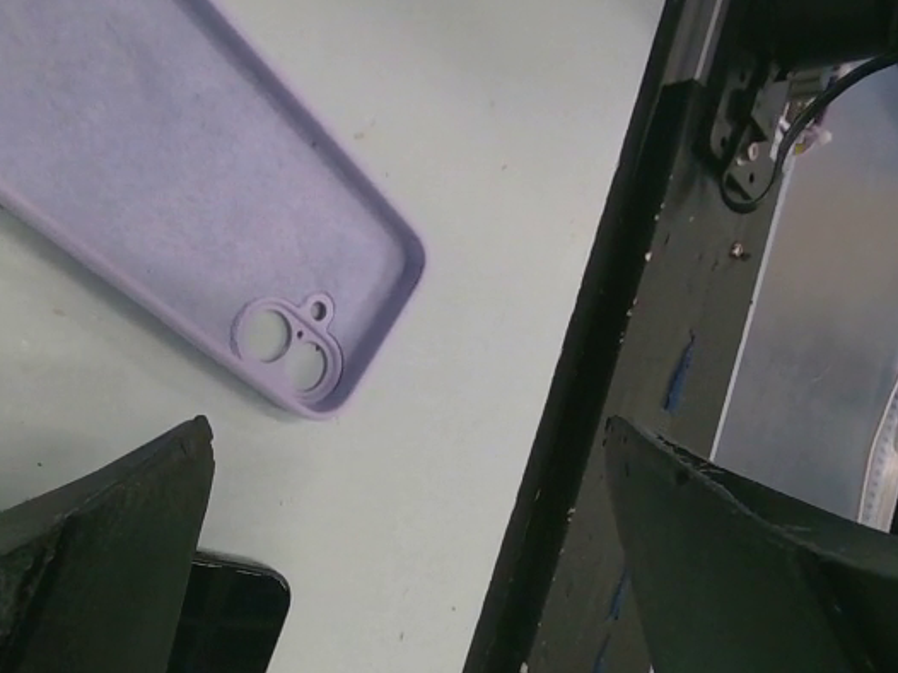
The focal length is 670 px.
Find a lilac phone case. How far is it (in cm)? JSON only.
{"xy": [65, 67], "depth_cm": 16.2}
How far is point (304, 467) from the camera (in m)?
0.223
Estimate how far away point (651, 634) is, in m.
0.122
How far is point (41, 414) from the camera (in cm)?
17.0
